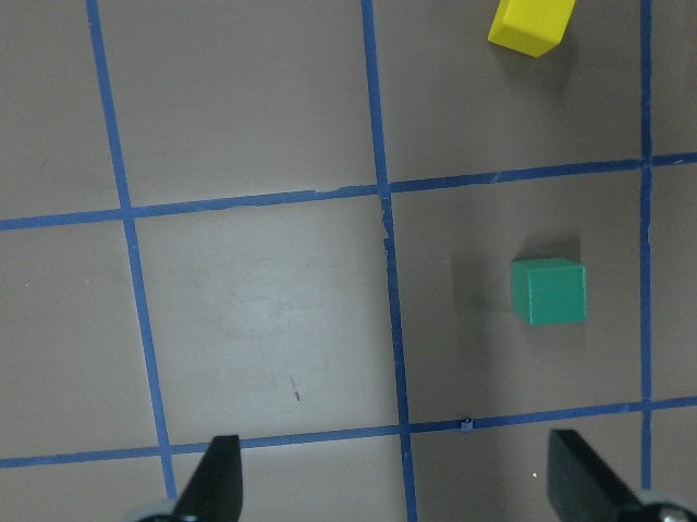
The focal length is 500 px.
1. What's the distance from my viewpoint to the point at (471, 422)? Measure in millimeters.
504 mm.
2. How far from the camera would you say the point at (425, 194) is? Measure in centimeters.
46.8 cm.
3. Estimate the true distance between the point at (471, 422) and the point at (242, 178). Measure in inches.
12.8 in.
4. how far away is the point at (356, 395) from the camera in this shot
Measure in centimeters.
49.9 cm.
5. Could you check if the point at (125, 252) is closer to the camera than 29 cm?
No.
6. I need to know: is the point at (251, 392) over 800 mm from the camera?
No.
